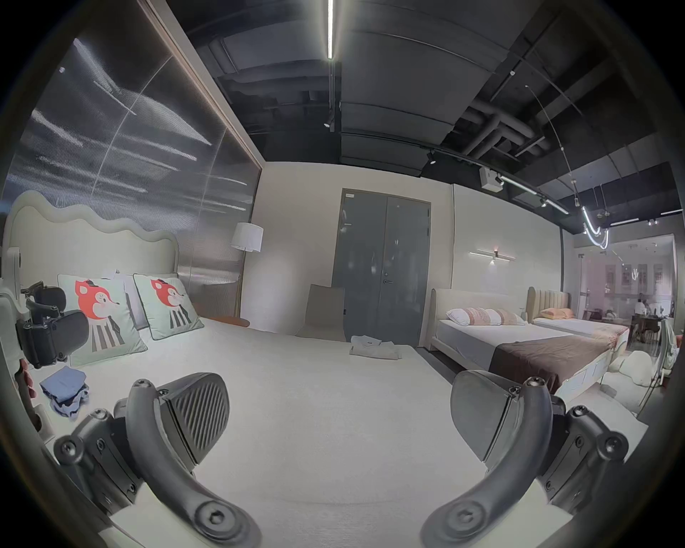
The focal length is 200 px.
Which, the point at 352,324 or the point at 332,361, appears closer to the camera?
the point at 332,361

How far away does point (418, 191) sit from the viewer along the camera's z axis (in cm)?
300.2

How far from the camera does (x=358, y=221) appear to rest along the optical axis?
2961 mm

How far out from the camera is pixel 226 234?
230.8cm

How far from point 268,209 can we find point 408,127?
229.8 cm

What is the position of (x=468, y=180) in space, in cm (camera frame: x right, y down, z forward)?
(235.1, -176.8, 304.7)

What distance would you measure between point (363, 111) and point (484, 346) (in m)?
2.759

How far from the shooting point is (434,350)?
8.790 ft

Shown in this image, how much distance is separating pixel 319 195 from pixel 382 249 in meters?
1.269

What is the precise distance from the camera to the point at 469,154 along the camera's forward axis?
9.312 ft

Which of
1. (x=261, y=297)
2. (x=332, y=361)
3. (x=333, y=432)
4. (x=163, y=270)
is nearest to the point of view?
(x=333, y=432)

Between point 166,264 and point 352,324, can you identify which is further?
point 352,324

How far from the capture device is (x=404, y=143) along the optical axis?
225.1cm

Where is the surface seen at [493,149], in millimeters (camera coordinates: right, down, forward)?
(2962, -2455, 2728)

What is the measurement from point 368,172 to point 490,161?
2.594m

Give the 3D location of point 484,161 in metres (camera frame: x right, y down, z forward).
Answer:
(2.767, -2.226, 2.914)

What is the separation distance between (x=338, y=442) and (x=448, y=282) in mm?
3094

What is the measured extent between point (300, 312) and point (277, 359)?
6.502 ft

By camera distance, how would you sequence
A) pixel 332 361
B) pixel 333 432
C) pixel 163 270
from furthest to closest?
pixel 163 270, pixel 332 361, pixel 333 432

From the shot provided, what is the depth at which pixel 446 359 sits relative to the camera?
2.350 meters

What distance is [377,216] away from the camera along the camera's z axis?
2.973 m

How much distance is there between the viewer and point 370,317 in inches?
115.69

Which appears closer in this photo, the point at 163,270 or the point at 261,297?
the point at 163,270
